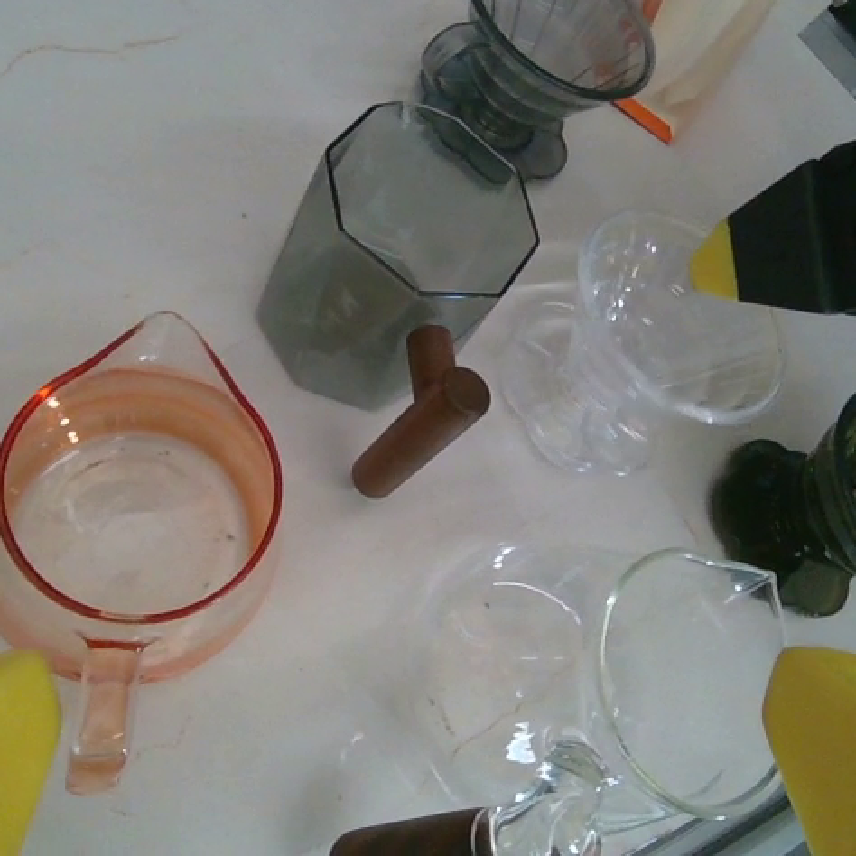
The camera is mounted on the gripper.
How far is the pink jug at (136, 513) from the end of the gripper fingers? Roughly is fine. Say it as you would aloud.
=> twenty centimetres
